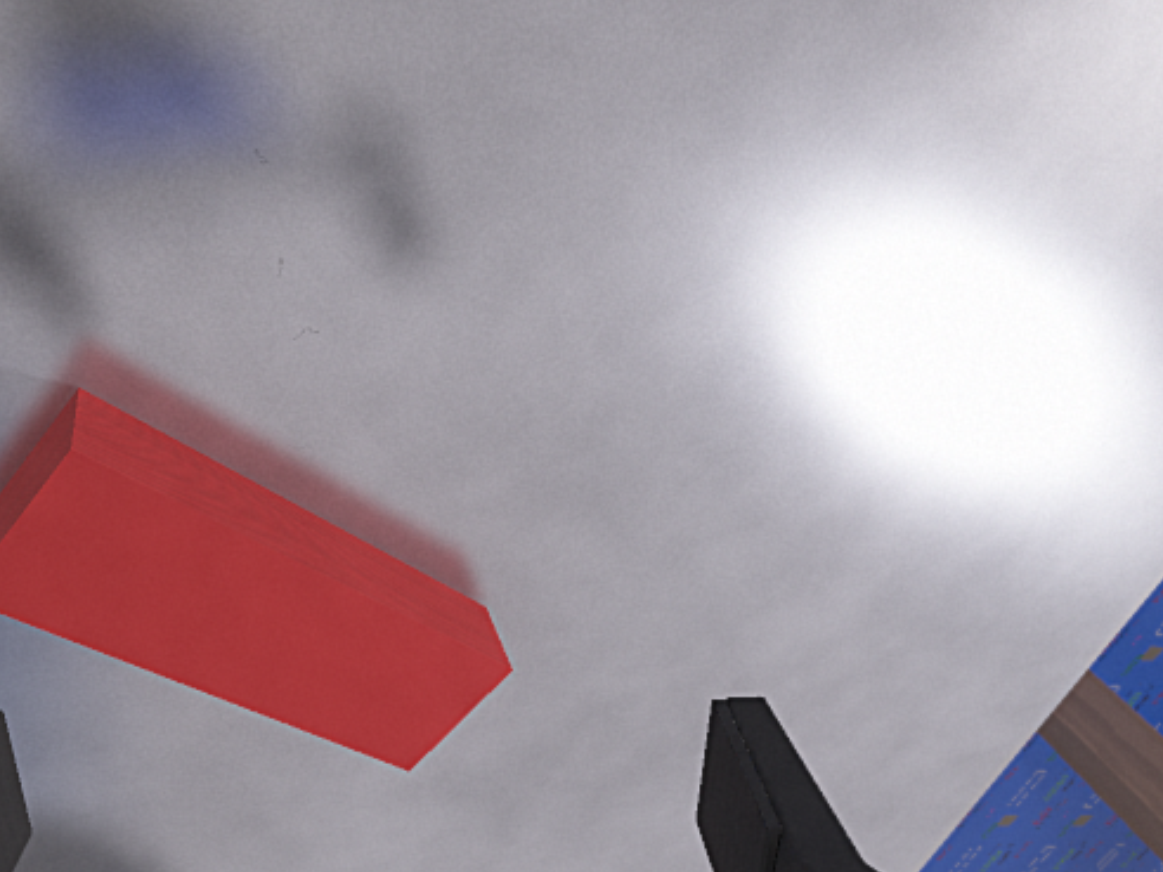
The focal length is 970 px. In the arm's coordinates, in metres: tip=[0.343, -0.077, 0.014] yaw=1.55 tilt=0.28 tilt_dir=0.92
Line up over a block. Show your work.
Block: pixel (228, 589)
Spot straight below the gripper: (290, 435)
Offset right in the image ≈ -0.018 m
Offset up in the image ≈ -0.020 m
Image right, in the arm's axes = (cos(yaw), sin(yaw)) = (cos(1.55), sin(1.55)) = (0.021, 1.000)
Image up, in the arm's axes = (-sin(yaw), cos(yaw)) = (-1.000, 0.021)
Move = offset right · image right + offset up · image up = -0.018 · (0.021, 1.000) + (-0.020) · (-1.000, 0.021) = (0.020, -0.018) m
Target = tip + move = (0.343, -0.077) + (0.020, -0.018) = (0.363, -0.095) m
Distance to move = √(0.020² + (-0.018)²) = 0.027 m
Lined up to begin with (within 0.02 m)? 0.027 ≥ 0.02, so no
